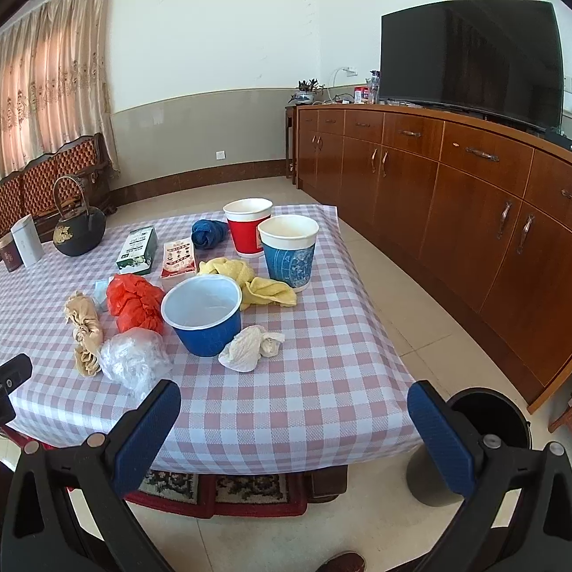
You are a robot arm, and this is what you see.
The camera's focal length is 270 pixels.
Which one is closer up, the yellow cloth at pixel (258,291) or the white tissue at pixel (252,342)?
white tissue

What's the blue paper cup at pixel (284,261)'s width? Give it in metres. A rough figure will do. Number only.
0.06

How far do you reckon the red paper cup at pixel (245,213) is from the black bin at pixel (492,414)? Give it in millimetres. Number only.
638

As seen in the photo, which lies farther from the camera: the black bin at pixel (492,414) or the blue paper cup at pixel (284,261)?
black bin

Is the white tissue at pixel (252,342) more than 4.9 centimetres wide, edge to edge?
No

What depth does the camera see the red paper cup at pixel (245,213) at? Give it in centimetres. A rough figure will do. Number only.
36

